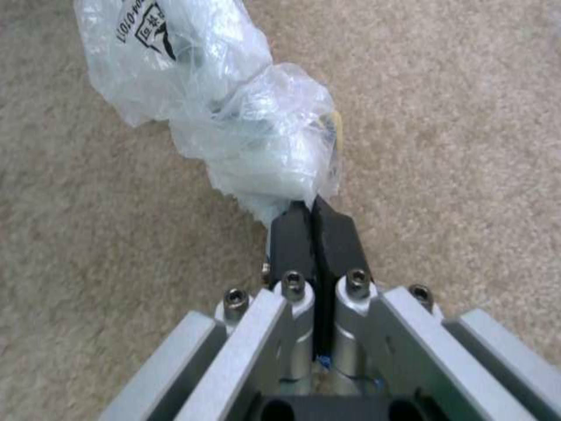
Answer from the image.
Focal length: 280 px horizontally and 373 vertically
Estimate the distance that separates the point at (359,264) and the point at (58,279). (in centimeters) Round it.
13 cm.

Estimate the distance that separates the point at (489,133) and the point at (165,258). (in centimeters) Round it.
21 cm.

Estimate the distance that separates the point at (222,152) and the point at (124,307). (in centimeters) Round it.
7 cm.

Is it the point at (111,159) or the point at (222,152) that's closer to the camera?
The point at (222,152).

What's the z-distance of the point at (124,307) from the camera? (in centimeters) Round it.
12 cm.

Can you tell how far the point at (359,264) is from the camera? (in centimeters) Round it.
10 cm.

What distance is the point at (489,133) from the camera at? (in centimeters) Round it.
19 cm.

Say the depth of the point at (165,258). (in centimeters) Round it.
13 cm.

